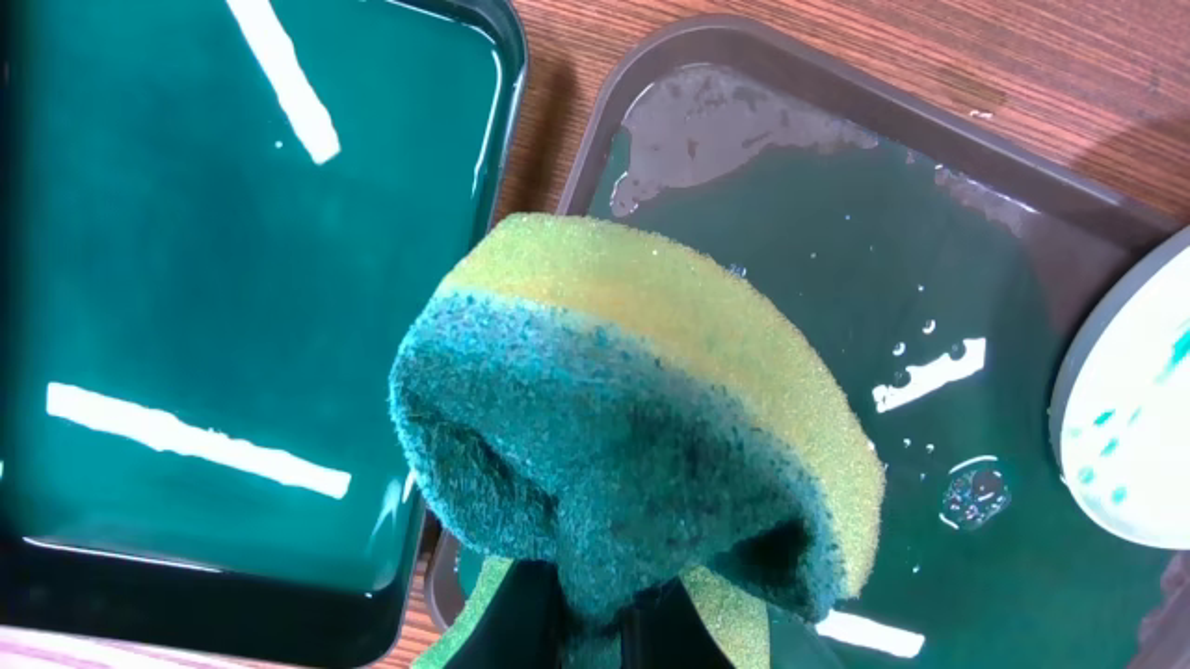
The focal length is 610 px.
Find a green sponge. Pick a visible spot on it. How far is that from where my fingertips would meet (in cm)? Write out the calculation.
Where the fingertips would meet: pixel (590, 549), depth ≈ 9.5 cm
Green sponge: pixel (634, 439), depth ≈ 6.8 cm
Forward = object depth - fingertip depth = 6.8 - 9.5 = -2.7 cm
Right of the fingertips ≈ 0.5 cm
Down from the fingertips ≈ -2.2 cm
Distance = √(forward² + right² + down²) = √((-2.7)² + 0.5² + (-2.2)²) = 3.5 cm
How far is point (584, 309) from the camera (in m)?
0.07
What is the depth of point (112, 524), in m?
0.26
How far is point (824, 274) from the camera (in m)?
0.26
